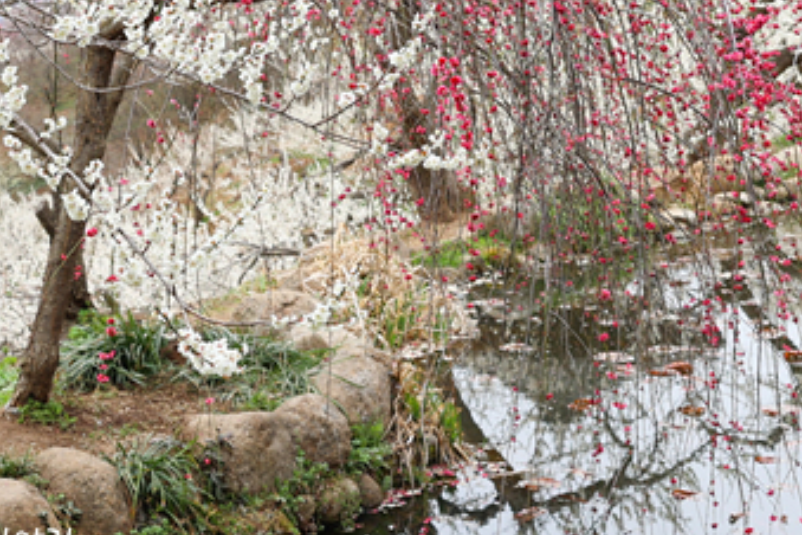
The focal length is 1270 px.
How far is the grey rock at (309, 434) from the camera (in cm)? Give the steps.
Edges: (299, 395), (339, 467)
Real size ≈ 31.9 cm
Apparent size = √((339 − 299)² + (467 − 395)²) = 82 px
Distance from the camera = focal length × real size ÷ apparent size = 1270 × 31.9 ÷ 82 = 494.1 cm
